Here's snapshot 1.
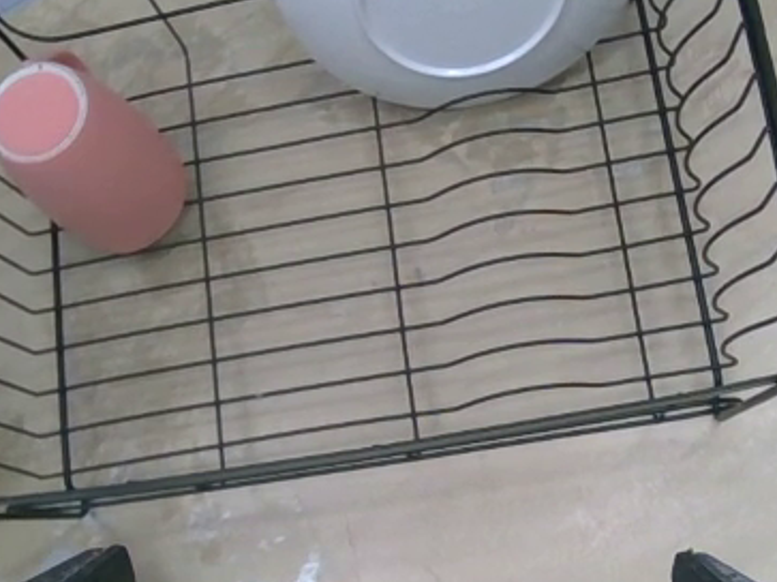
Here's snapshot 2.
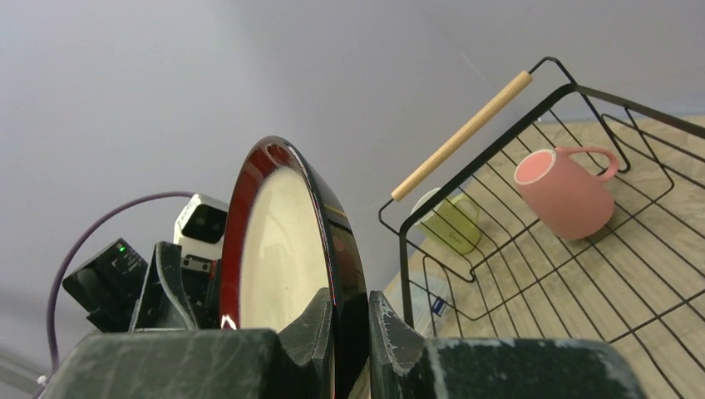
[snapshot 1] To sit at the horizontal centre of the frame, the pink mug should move right.
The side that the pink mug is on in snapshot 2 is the right.
